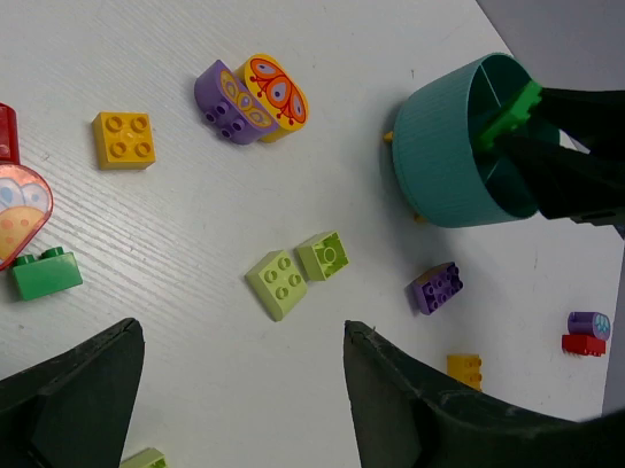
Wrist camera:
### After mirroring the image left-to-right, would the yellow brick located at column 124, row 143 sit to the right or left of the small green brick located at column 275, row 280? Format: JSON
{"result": "right"}

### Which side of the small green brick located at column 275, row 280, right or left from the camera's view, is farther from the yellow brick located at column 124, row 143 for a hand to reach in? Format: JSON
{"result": "right"}

